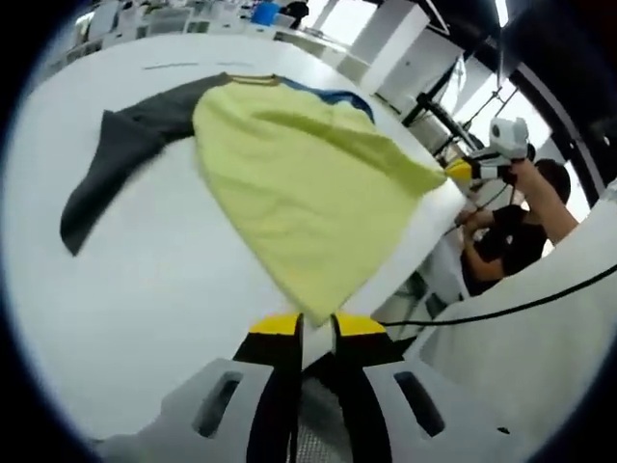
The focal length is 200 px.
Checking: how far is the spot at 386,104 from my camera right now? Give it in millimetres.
about 3903 millimetres

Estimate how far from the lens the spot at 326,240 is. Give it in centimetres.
about 18.6 centimetres

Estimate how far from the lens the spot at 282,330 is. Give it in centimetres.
about 8.8 centimetres

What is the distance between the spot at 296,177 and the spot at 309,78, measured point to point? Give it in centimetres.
about 43.7 centimetres

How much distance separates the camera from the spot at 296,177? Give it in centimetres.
about 21.4 centimetres

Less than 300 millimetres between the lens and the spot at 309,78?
nope

